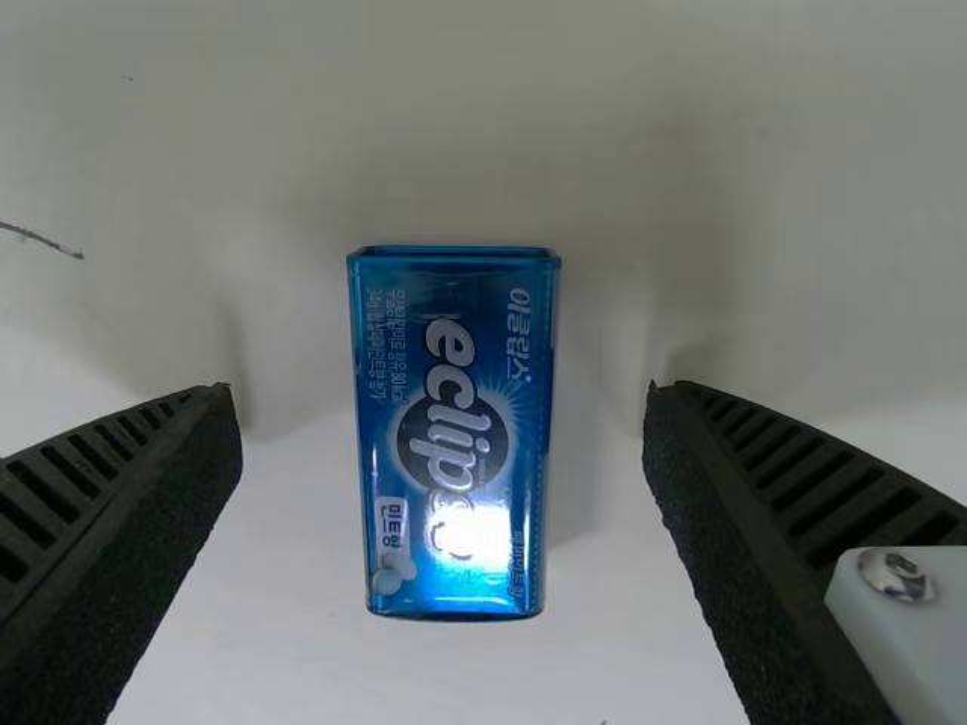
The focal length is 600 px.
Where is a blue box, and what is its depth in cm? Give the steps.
Position in the image: (455, 328)
Edges: (358, 432), (549, 432)
Span in the image = 549 − 358 = 191 px
Actual span ≈ 3.7 cm
Depth = focal length × actual span ÷ span in the image = 600 × 3.7 ÷ 191 = 11.6 cm
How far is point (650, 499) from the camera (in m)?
0.14
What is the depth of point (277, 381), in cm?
13.3
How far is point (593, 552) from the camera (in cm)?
14.5
